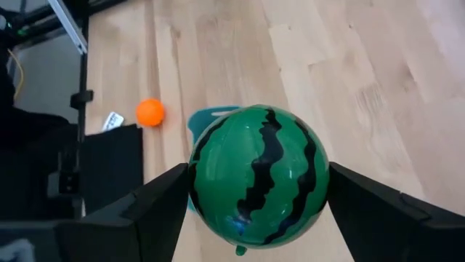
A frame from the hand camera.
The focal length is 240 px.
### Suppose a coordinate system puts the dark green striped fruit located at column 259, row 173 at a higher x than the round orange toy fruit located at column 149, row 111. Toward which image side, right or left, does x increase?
right

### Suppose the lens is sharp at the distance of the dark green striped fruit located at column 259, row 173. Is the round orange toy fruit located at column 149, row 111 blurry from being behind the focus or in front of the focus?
behind the focus

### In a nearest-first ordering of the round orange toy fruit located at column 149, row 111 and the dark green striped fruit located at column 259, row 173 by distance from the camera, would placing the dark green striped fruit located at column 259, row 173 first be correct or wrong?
correct

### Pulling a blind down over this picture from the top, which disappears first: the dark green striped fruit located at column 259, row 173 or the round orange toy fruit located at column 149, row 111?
the round orange toy fruit

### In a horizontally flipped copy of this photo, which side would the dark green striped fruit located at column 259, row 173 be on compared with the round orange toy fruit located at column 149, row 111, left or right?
left

